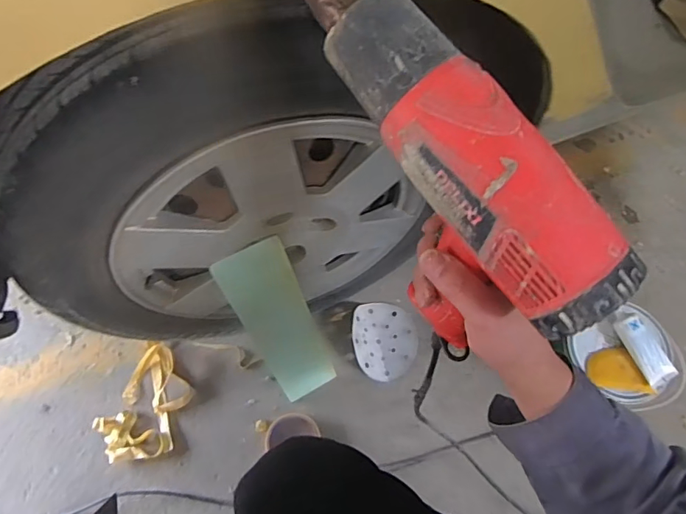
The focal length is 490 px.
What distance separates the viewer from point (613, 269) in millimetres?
244

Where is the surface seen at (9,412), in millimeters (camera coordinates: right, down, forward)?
(-573, 269, 886)

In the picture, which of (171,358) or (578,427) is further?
(171,358)

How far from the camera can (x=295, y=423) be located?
32.71 inches

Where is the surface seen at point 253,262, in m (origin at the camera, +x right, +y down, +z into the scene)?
(-0.115, 0.007, 0.646)

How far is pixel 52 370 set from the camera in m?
0.913

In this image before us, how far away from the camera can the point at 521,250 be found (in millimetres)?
252

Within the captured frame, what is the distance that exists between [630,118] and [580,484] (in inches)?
38.63

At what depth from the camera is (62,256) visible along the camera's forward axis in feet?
1.732

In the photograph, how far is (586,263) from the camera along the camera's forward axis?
24.4cm

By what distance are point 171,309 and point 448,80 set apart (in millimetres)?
564

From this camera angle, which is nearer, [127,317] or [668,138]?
[127,317]

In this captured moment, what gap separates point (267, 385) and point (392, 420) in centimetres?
23.0

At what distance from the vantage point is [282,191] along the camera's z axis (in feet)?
1.833

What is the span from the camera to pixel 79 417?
0.880 meters

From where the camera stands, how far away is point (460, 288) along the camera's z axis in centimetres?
31.1

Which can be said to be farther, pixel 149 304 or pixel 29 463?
pixel 29 463

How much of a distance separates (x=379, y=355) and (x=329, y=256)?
227 millimetres

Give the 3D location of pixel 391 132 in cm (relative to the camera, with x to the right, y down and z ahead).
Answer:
(2.8, -7.0, 27.3)

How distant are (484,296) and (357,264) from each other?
49.8cm

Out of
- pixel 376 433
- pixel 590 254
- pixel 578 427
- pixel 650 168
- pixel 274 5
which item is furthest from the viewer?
pixel 650 168

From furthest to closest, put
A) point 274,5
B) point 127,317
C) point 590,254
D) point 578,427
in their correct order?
point 127,317 > point 274,5 > point 578,427 > point 590,254

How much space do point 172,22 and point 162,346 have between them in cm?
64.7
